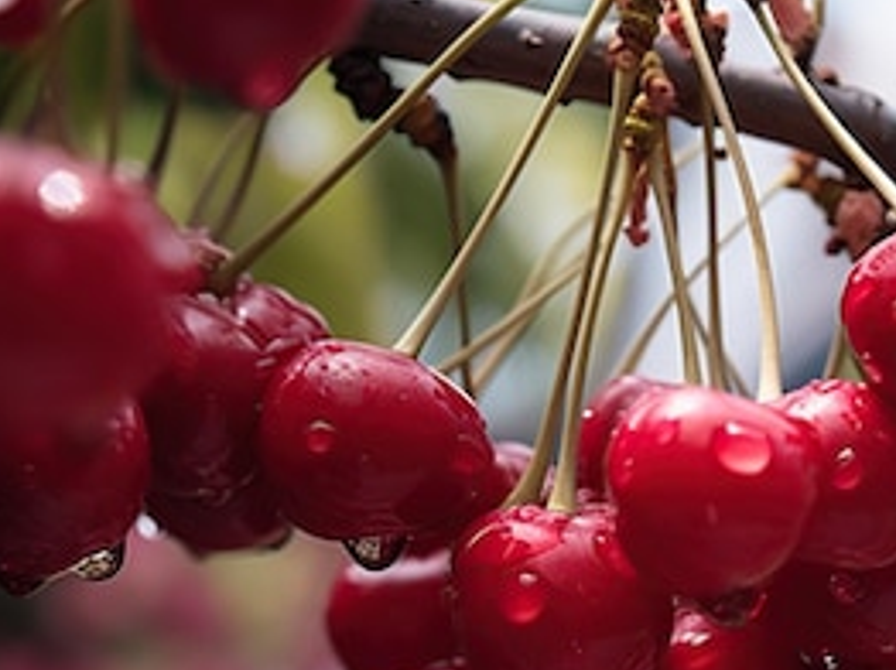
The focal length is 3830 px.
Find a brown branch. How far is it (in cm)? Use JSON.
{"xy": [754, 94], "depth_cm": 38.2}
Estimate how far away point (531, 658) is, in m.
0.33
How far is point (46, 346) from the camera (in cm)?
25.1
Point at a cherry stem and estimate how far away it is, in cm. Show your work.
Position in the image: (583, 319)
Edge pixels: (548, 507), (634, 66)
Span in the image = √((634 − 548)² + (507 − 66)²) = 449 px
True span ≈ 4.2 cm
Distance from the camera = focal length × true span ÷ span in the image = 3830 × 4.2 ÷ 449 = 35.8 cm
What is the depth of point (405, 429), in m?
0.35
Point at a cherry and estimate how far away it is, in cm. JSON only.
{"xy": [39, 278], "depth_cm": 25.1}
